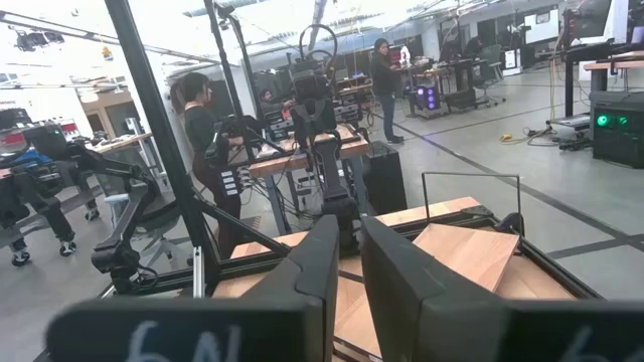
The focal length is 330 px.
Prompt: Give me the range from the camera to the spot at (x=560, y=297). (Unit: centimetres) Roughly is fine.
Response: 56 centimetres

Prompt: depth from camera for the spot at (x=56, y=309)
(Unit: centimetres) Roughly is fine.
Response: 264 centimetres

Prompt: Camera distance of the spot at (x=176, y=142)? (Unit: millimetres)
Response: 798 millimetres

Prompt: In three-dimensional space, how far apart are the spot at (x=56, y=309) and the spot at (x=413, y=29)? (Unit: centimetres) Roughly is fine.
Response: 564 centimetres

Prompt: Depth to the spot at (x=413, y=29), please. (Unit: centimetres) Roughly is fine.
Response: 523 centimetres

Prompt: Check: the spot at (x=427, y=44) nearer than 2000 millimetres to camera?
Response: no

